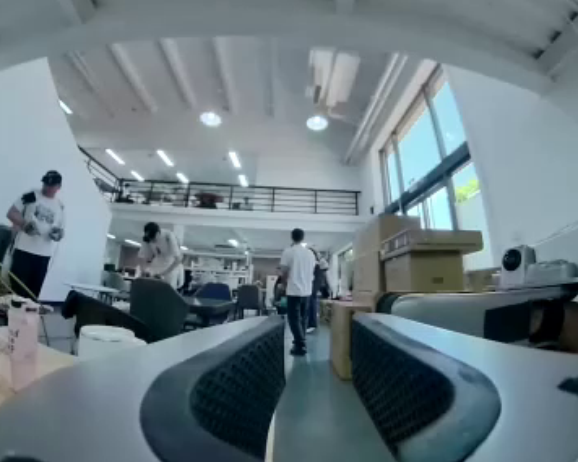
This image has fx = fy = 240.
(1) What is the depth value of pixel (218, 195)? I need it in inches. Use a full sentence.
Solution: In camera coordinates, pixel (218, 195) has a depth of 284.2 in.
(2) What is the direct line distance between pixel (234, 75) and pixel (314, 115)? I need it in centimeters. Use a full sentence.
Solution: distance from pixel (234, 75) to pixel (314, 115) is roughly 244.2 cm
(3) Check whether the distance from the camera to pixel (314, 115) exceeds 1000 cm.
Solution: No
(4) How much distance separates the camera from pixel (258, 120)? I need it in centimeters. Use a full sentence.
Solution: The range from the camera to pixel (258, 120) is 721.0 cm.
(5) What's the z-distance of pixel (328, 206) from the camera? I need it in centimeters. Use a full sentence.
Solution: In this image, the depth of pixel (328, 206) is roughly 722.2 cm.
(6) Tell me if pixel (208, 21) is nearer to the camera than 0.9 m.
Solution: No
